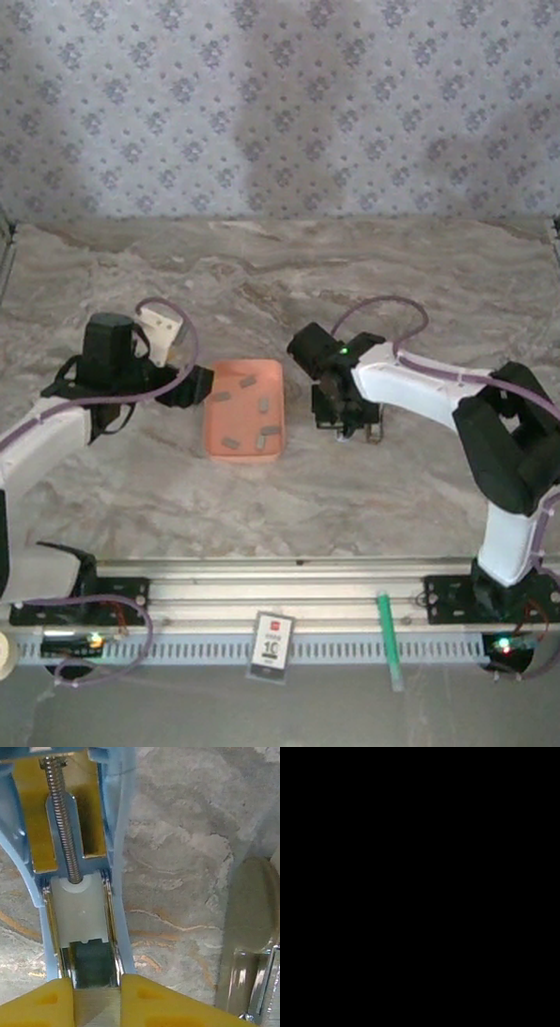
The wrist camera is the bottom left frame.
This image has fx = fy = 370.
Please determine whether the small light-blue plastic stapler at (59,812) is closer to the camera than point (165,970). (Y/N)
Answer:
Y
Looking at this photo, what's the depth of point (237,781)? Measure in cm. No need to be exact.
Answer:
11 cm
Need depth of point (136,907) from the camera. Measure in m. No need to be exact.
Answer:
0.11 m
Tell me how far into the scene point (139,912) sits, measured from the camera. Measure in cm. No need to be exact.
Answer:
11 cm
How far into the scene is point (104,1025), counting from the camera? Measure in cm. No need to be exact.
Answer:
9 cm
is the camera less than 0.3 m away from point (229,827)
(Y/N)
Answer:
Y
